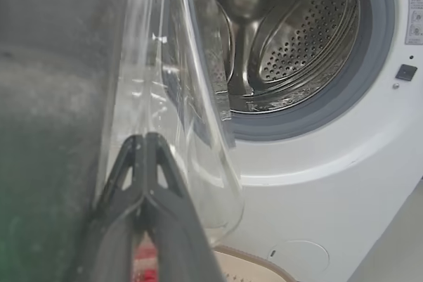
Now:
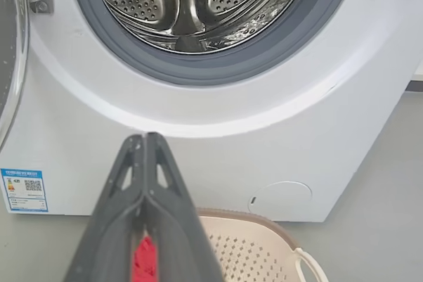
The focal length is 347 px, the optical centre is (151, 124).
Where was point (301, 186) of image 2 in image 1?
[319, 248]
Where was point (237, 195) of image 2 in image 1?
[259, 246]
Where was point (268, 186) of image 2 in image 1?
[287, 242]
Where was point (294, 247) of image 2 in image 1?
out of view
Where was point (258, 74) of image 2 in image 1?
[290, 138]
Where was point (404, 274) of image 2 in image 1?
out of view
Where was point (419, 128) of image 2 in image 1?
out of view
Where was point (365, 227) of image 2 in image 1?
out of view
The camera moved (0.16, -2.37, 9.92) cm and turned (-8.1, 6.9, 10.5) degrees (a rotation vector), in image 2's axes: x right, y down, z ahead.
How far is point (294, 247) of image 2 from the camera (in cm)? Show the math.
In image 1: out of view, so can't triangulate
Depth ≈ 47.7 cm
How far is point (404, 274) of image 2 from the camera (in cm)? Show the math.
In image 1: out of view, so can't triangulate
Depth ≈ 62.5 cm
